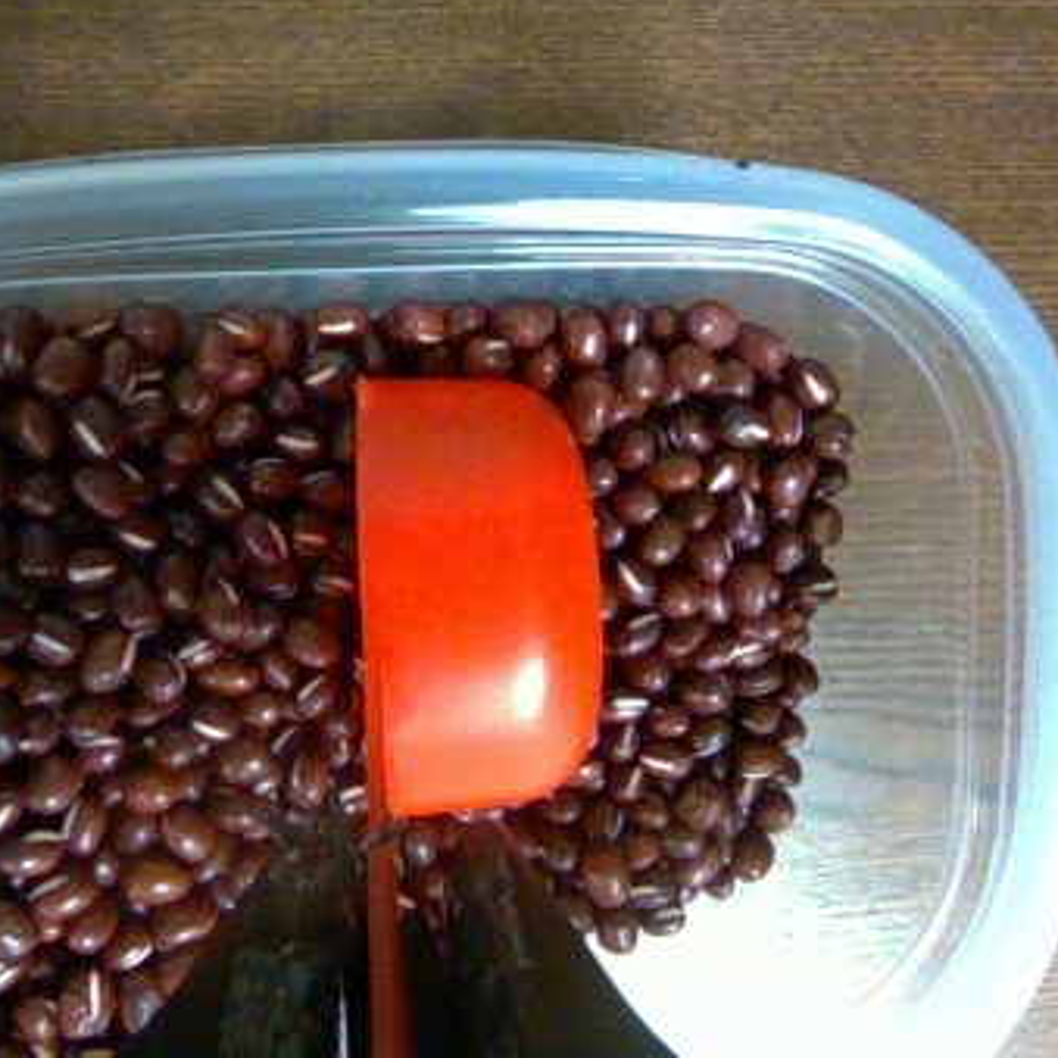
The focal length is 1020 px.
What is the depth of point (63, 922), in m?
0.12
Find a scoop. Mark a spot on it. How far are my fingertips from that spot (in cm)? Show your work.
Where the fingertips would meet: pixel (407, 865), depth ≈ 9.5 cm
Scoop: pixel (475, 544), depth ≈ 11.7 cm
Ahead = object depth − fingertip depth = 11.7 − 9.5 = 2.2 cm
Right of the fingertips ≈ 0.8 cm
Down from the fingertips ≈ -2.9 cm
Straight-line distance = √(ahead² + right² + down²) = √(2.2² + 0.8² + (-2.9)²) = 3.7 cm
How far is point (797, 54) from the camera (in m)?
0.18
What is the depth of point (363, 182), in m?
0.10
